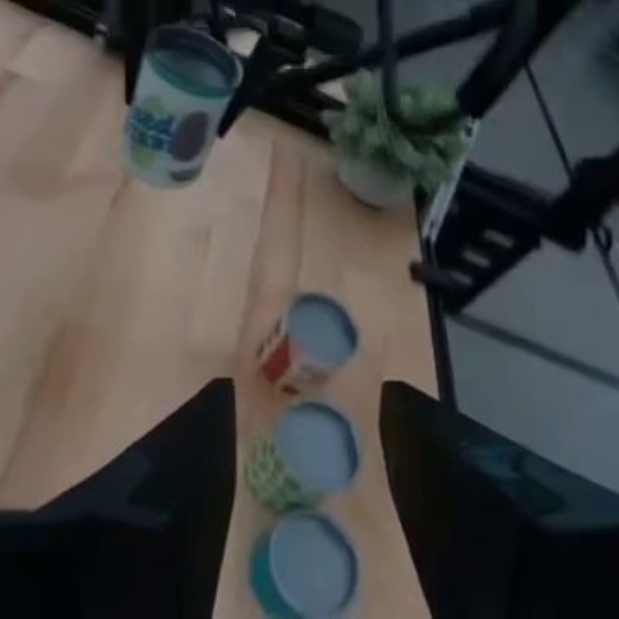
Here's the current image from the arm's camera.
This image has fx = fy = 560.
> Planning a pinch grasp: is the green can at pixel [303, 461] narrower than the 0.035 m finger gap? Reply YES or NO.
NO
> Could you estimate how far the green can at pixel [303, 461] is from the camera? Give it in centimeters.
about 36.4 cm
